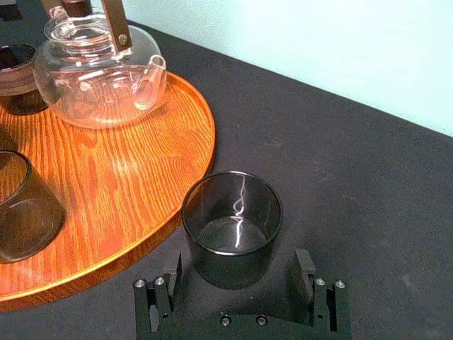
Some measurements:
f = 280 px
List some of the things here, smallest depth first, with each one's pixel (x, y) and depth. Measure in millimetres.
dark glass cup: [31, 216]; 201 mm
dark glass cup: [231, 219]; 239 mm
round wooden tray: [122, 190]; 260 mm
clear glass teapot: [93, 69]; 275 mm
dark glass cup: [20, 95]; 322 mm

